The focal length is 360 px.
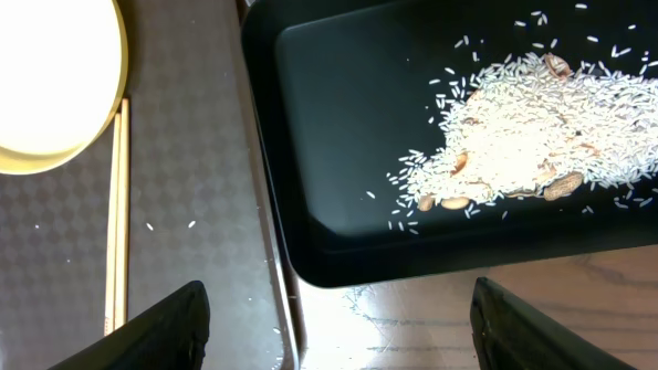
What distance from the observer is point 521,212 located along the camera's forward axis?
248 millimetres

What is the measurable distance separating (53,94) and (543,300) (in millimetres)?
402

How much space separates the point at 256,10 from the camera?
0.694ft

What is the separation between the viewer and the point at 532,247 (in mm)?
232

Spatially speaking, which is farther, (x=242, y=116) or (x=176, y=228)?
(x=176, y=228)

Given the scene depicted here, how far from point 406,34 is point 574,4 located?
0.106 m

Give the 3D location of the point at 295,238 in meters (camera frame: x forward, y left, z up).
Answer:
(0.253, 0.023, -0.037)

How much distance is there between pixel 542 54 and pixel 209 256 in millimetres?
278

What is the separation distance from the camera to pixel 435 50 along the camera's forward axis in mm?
237

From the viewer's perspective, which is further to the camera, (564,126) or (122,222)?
(122,222)

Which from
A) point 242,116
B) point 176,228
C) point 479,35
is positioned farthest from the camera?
point 176,228

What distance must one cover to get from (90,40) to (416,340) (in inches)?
13.21

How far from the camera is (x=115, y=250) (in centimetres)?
29.3

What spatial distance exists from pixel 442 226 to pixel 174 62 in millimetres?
229

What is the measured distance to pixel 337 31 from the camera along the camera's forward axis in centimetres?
24.3

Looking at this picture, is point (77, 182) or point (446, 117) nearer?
point (446, 117)

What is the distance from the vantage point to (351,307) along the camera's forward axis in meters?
0.279

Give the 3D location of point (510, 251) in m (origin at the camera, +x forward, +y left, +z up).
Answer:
(0.232, -0.118, -0.043)

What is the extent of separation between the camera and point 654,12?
0.713ft

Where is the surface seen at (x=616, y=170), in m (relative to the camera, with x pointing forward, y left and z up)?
(0.235, -0.192, 0.010)

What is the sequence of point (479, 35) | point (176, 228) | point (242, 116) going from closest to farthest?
point (479, 35) → point (242, 116) → point (176, 228)

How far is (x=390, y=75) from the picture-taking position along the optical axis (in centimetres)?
24.4

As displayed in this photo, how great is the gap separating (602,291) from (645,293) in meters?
0.029
